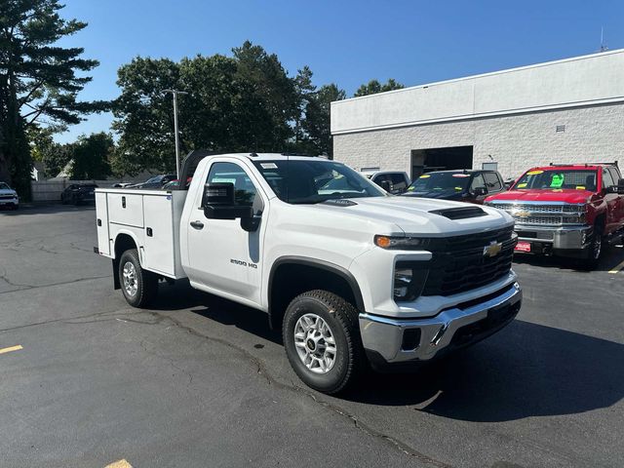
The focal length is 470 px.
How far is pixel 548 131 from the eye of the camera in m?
22.9

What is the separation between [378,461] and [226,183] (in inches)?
98.1

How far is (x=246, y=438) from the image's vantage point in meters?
3.23

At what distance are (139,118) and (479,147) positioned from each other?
30.4m

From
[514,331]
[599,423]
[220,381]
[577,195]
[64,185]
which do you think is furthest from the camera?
[64,185]

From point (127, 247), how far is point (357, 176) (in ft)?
11.7

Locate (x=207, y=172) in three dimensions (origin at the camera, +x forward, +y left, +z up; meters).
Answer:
(5.20, 1.16, 0.69)

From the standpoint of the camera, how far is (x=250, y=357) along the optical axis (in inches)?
185

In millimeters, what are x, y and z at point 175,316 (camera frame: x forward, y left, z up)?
(6102, 1778, -1069)

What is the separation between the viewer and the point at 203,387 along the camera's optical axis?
403 centimetres

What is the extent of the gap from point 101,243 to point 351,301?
4.85 m

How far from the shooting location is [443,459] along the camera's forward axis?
9.77 ft

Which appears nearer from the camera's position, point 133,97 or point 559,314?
point 559,314

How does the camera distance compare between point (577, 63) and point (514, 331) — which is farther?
point (577, 63)

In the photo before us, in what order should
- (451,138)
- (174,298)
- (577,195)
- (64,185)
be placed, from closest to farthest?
(174,298), (577,195), (451,138), (64,185)

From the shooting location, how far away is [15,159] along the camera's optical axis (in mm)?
36438

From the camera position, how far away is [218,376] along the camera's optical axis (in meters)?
4.24

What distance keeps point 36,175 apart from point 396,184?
7309cm

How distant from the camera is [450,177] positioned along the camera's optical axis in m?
12.3

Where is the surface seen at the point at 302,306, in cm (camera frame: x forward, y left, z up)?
(387, 8, -60)

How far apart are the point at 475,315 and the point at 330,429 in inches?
53.9

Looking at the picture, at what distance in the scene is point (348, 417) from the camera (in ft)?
11.5

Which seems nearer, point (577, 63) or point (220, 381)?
point (220, 381)
